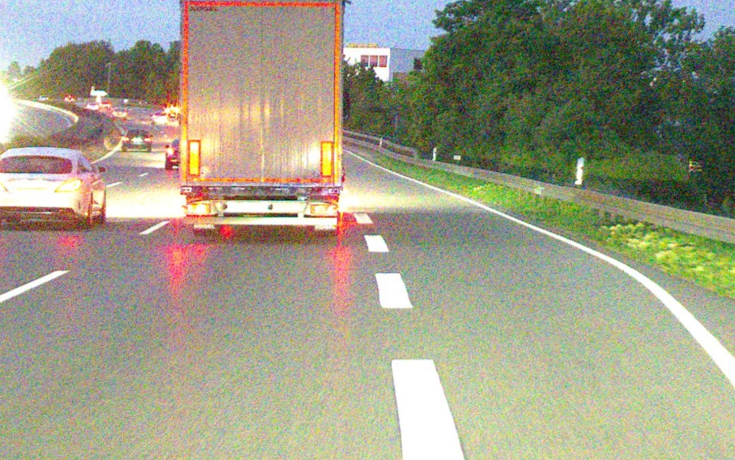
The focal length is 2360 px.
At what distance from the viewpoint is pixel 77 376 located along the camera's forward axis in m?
15.6

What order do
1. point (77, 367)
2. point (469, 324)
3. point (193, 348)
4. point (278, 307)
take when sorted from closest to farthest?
point (77, 367) < point (193, 348) < point (469, 324) < point (278, 307)

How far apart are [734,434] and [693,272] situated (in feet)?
54.2

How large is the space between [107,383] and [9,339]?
329 cm

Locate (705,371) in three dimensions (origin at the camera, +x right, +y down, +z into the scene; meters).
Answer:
(2.34, 0.97, 16.29)

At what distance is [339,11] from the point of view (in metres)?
35.6

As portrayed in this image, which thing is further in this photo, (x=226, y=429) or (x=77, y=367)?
(x=77, y=367)

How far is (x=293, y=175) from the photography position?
35.6 metres

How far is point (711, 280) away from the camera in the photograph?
89.4 ft

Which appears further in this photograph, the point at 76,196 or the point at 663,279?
the point at 76,196

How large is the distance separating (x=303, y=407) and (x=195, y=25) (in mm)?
21872

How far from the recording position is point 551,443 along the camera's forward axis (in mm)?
12262

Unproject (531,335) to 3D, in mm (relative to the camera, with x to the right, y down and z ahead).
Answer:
(1317, 843, 18952)

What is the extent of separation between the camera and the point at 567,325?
20290mm

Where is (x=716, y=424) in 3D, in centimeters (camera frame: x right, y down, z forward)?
(197, 109, 1327)

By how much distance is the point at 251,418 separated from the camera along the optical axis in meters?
13.3

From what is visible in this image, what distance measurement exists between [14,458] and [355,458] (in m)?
1.66

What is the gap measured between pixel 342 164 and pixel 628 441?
2356 cm

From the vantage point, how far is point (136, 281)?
2560cm

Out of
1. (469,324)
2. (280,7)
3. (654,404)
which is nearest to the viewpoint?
(654,404)

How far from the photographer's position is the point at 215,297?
23.4 m

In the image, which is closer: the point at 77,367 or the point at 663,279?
the point at 77,367

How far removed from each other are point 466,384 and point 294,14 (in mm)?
20883
